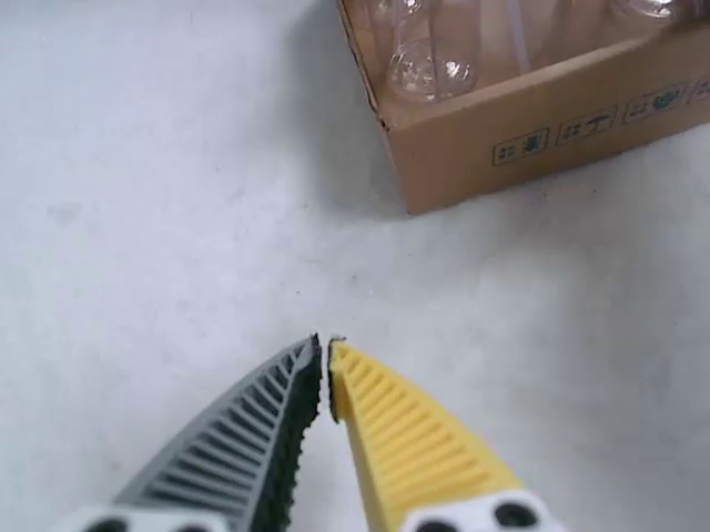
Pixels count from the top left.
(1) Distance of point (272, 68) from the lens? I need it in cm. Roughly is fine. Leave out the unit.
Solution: 31
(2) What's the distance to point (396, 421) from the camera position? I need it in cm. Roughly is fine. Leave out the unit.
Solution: 10
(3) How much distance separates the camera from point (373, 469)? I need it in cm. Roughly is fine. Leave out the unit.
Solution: 9
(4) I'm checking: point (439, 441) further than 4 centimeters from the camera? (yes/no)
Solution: yes
